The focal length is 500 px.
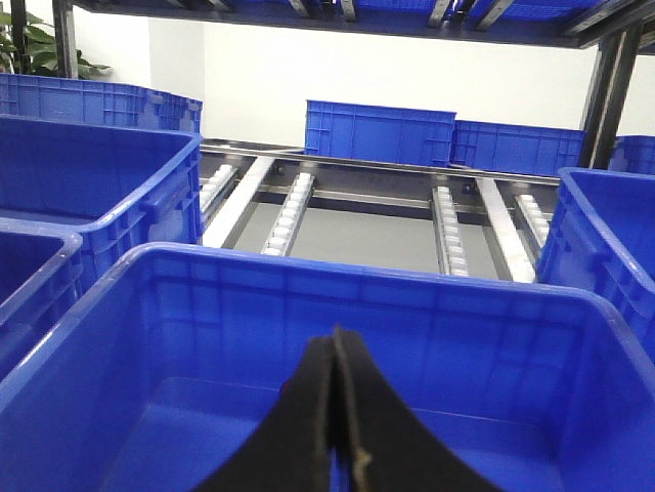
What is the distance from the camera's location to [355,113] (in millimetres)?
1372

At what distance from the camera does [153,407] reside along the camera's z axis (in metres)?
0.497

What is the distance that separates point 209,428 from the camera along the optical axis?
0.478 m

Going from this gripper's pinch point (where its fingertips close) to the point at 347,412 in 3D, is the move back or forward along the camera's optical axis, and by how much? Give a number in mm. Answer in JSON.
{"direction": "back", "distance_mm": 34}

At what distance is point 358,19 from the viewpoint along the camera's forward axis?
1.920m

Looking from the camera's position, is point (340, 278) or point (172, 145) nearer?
point (340, 278)

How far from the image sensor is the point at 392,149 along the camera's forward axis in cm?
139.4

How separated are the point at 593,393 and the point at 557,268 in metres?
0.302

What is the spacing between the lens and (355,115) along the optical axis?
1373 millimetres

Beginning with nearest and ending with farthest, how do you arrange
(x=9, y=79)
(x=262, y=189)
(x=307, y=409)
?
(x=307, y=409) → (x=262, y=189) → (x=9, y=79)

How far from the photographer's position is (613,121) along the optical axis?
63.85 inches

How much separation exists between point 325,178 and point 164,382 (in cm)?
64.9

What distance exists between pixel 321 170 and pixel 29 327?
0.752m

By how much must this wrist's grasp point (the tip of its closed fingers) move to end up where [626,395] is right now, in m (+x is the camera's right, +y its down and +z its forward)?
(0.213, 0.083, 0.248)

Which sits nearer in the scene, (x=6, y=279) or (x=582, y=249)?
(x=6, y=279)

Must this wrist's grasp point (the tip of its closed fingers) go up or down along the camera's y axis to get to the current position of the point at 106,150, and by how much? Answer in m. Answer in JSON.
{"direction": "up", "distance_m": 0.161}

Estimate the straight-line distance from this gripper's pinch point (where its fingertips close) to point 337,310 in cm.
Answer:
35.0

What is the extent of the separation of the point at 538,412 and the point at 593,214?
237 millimetres

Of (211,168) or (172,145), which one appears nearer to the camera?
(172,145)

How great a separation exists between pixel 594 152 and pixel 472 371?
4.794 ft

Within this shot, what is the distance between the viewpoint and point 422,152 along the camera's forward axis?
1.389 meters

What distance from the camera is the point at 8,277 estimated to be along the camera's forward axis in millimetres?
497

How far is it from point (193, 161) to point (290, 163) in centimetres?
38.4

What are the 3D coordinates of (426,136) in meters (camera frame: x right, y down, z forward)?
(0.260, -0.269, 1.374)

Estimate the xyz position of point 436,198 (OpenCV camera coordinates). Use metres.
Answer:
(0.212, -0.075, 1.012)

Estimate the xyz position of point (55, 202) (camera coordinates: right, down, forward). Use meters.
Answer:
(-0.447, -0.053, 0.820)

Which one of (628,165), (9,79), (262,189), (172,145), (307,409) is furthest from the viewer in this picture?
(628,165)
